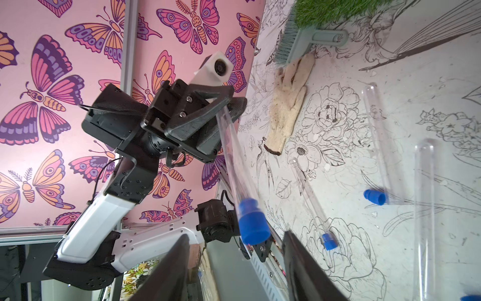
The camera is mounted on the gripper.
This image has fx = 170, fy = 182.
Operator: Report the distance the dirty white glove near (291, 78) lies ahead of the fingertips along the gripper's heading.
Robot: 33.2 cm.
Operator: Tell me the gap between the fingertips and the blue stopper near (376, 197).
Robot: 20.6 cm.
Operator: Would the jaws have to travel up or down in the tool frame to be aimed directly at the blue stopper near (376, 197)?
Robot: Down.
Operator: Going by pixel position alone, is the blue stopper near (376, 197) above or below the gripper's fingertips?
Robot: Above.
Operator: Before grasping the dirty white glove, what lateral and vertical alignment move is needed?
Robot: Right: 11.7 cm, up: 4.8 cm.
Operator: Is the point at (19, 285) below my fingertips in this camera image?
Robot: Yes.
